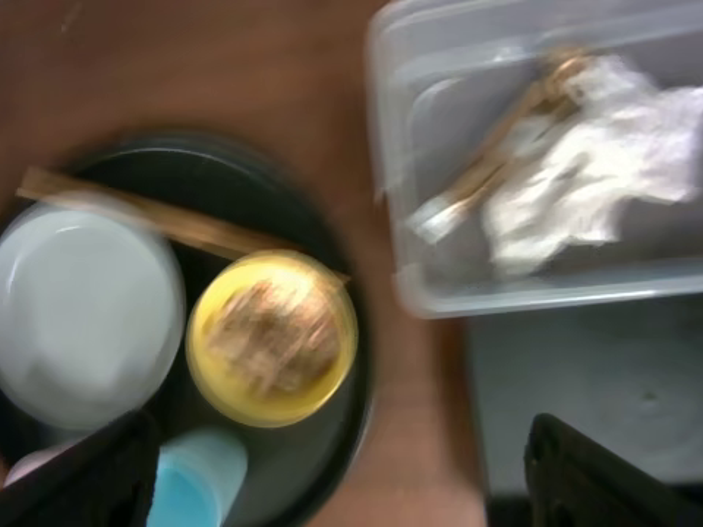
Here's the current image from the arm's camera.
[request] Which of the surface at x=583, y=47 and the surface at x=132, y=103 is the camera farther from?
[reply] The surface at x=132, y=103.
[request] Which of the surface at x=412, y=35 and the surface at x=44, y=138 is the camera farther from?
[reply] The surface at x=44, y=138.
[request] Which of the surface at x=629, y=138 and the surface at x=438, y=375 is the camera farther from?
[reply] The surface at x=438, y=375.
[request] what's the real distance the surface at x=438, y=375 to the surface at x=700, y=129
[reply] 26.2 cm.
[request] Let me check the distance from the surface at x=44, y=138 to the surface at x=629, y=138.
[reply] 47.6 cm.
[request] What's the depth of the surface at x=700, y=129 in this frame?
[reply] 34.5 cm.
